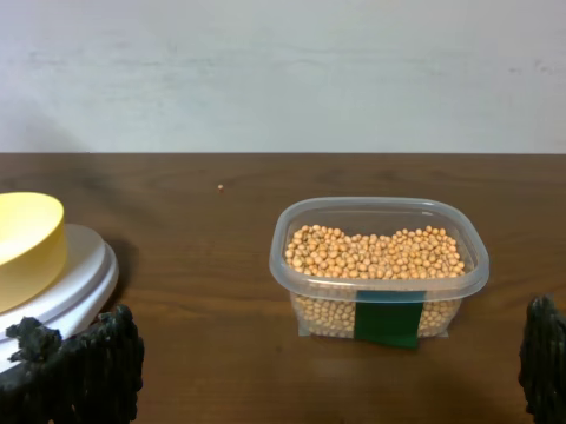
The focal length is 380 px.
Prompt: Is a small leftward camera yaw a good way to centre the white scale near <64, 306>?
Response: Yes

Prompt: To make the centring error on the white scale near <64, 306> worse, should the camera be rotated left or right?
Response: Right

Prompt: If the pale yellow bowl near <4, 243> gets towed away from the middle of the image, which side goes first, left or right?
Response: Left

